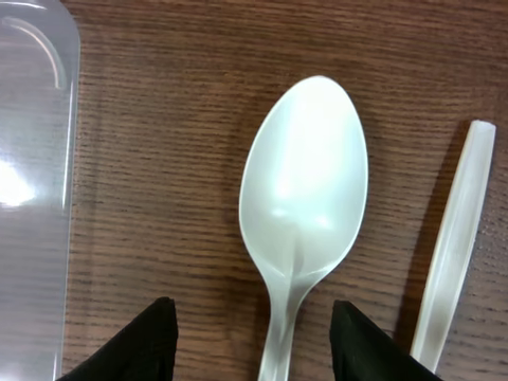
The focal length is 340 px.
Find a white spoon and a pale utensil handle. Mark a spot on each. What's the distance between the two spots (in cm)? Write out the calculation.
White spoon: pixel (304, 180), depth ≈ 10.3 cm
Pale utensil handle: pixel (452, 243), depth ≈ 10.9 cm
Offset across the image ≈ 5.3 cm
Depth offset = 10.9 - 10.3 = 0.6 cm
Distance = √(offset across the image² + depth offset²) = √(5.3² + 0.6²) = 5.3 cm
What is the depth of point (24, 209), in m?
0.116
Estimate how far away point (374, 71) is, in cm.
11.4
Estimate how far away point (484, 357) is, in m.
0.112
